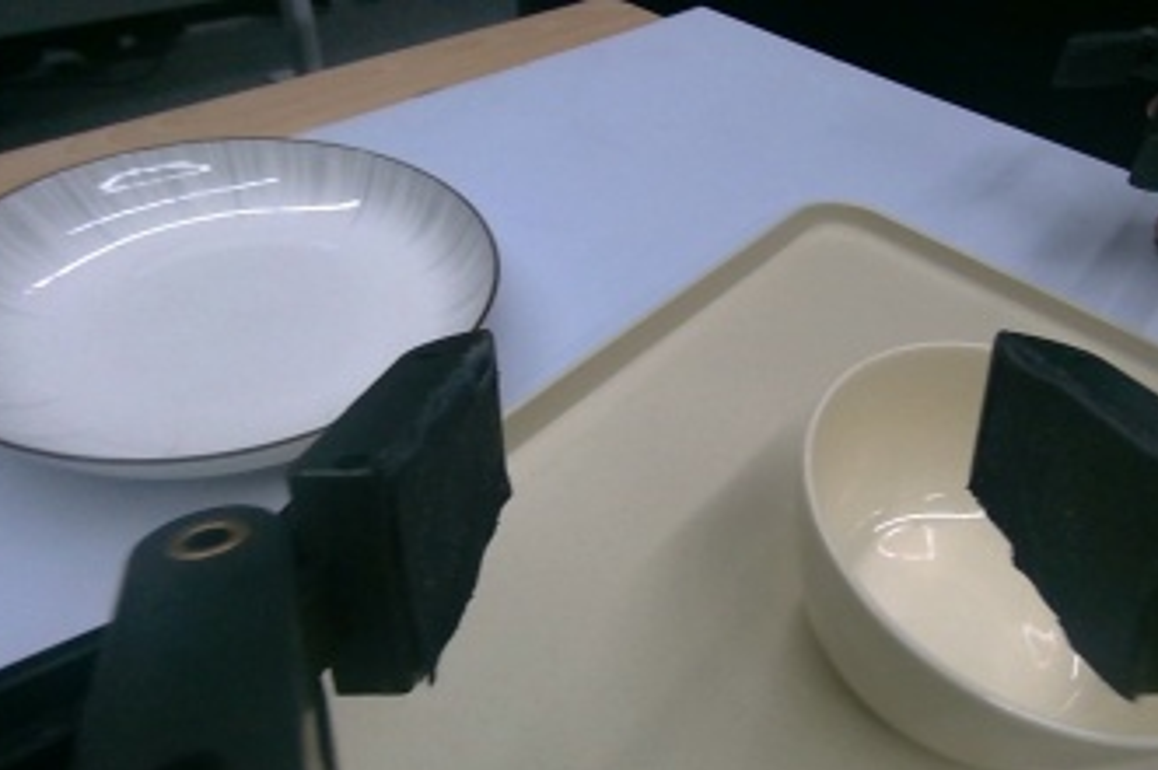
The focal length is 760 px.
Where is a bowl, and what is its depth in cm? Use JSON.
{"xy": [953, 621], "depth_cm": 23.4}
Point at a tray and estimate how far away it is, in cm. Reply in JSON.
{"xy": [641, 712], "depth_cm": 20.0}
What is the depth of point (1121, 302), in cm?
38.0
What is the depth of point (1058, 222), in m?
0.430
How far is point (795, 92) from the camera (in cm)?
51.2
